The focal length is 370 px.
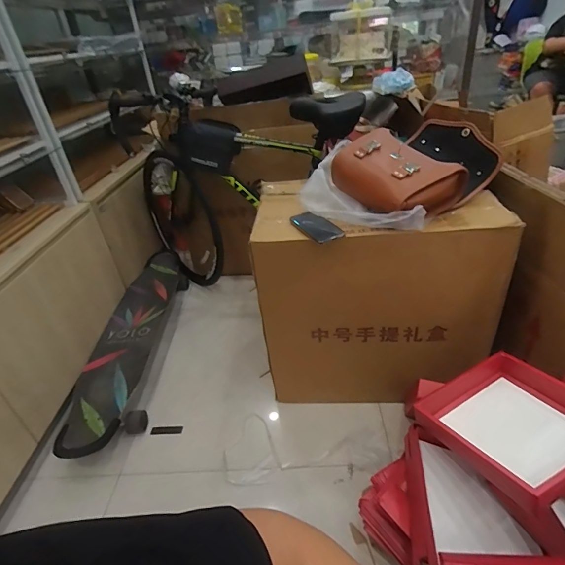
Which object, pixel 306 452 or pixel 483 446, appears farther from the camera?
pixel 306 452

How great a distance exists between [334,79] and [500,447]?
1.81 m

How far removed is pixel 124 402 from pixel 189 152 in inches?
36.85

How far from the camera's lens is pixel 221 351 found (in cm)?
146.1

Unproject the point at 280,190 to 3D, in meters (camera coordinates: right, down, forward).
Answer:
(-0.007, -0.297, 1.204)

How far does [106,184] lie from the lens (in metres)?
1.72

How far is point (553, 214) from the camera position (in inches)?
33.60

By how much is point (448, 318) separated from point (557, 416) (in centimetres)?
33.2

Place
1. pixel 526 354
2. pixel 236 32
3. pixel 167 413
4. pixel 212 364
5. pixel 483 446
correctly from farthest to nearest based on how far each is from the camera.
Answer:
pixel 236 32 > pixel 212 364 > pixel 167 413 > pixel 526 354 > pixel 483 446

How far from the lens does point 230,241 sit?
185.2 cm

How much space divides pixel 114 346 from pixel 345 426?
2.918ft

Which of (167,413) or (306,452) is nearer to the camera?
(306,452)

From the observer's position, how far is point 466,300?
98.0 cm

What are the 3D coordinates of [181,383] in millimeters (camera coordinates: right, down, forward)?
(-367, 367, 1359)

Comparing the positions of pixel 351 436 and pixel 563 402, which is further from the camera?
pixel 351 436

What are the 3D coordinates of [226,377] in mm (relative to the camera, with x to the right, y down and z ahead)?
(-203, 341, 1346)

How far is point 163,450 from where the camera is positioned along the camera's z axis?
1163 millimetres

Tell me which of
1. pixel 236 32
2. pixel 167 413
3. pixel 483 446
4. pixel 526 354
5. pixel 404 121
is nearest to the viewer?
pixel 483 446

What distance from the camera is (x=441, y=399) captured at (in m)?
0.88

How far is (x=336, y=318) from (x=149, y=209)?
137.4 cm

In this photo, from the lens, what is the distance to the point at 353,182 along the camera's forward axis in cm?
96.5

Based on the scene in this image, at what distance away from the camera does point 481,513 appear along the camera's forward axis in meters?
0.79

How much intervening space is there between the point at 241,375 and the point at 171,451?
336mm
